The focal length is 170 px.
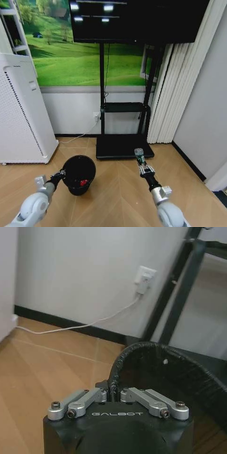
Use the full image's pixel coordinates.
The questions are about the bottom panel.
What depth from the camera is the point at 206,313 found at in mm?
822

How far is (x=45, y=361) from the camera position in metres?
0.524

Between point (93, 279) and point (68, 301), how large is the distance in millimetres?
147

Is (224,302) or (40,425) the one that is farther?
(224,302)

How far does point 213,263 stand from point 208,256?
0.036m

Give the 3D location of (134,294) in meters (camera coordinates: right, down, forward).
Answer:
(0.093, -0.203, 0.745)

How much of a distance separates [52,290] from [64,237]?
0.213 m

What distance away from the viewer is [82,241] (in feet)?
2.044

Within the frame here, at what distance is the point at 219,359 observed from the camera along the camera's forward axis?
927mm

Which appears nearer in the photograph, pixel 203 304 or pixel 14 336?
pixel 14 336

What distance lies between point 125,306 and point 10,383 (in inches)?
21.81

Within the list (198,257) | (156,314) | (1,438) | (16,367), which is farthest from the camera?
(156,314)

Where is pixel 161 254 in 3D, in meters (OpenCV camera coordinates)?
(0.188, -0.341, 0.674)

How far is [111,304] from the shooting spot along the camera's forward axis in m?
0.759

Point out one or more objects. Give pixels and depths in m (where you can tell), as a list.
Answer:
- wall socket [144,278]: 0.716 m
- white cable [78,326]

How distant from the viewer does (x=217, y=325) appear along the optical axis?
2.819ft

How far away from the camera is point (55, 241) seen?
61.3 cm

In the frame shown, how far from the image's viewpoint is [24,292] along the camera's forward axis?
0.698 metres
